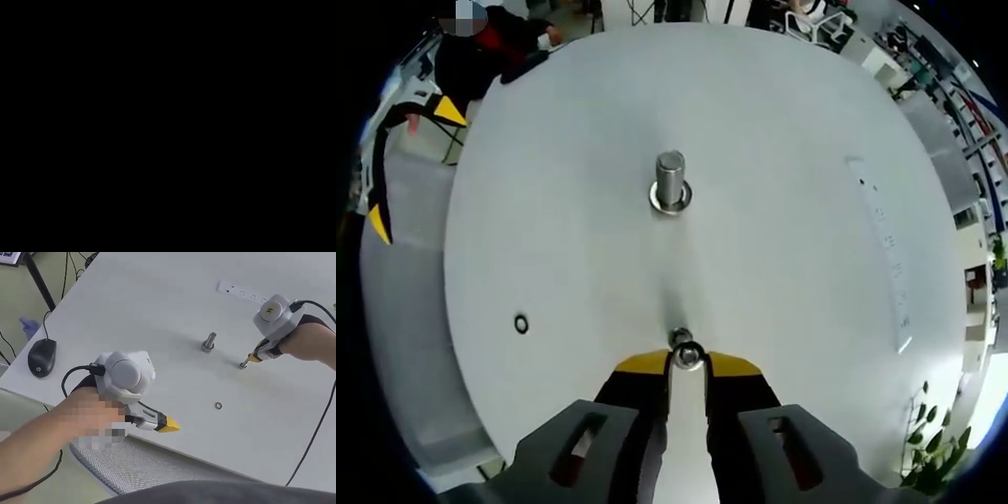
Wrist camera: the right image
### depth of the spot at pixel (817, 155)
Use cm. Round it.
~22 cm

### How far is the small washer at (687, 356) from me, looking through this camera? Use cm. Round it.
~13 cm

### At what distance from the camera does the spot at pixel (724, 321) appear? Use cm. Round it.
~18 cm

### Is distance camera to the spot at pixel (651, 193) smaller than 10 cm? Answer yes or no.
no

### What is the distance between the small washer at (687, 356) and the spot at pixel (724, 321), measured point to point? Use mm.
~63 mm

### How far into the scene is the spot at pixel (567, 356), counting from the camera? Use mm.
~165 mm

